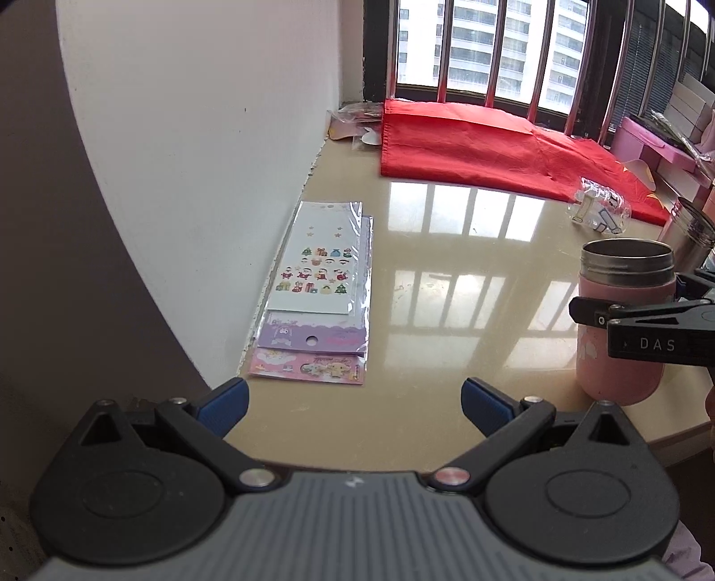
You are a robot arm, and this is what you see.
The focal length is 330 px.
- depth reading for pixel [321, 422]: 229 millimetres
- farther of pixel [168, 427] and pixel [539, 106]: Pixel [539, 106]
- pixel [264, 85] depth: 253 millimetres
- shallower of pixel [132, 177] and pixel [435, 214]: Pixel [132, 177]
